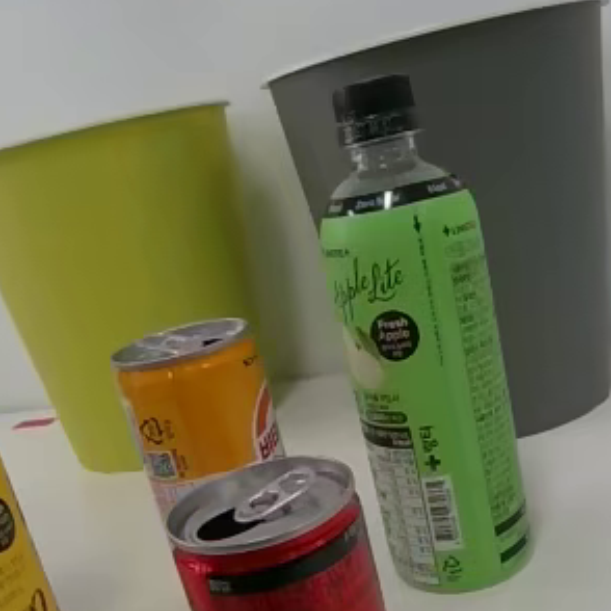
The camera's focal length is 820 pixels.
how wide the green bottle at (406, 269) is?
Answer:
6.0 centimetres
What does the green bottle at (406, 269) measure lengthwise?
Answer:
20.6 centimetres
Find the depth of the green bottle at (406, 269).
Answer:
29.9 centimetres
ok so the orange can at (192, 402) and the gray bin at (524, 117), which one is further away from the camera in this shot
Answer:
the gray bin
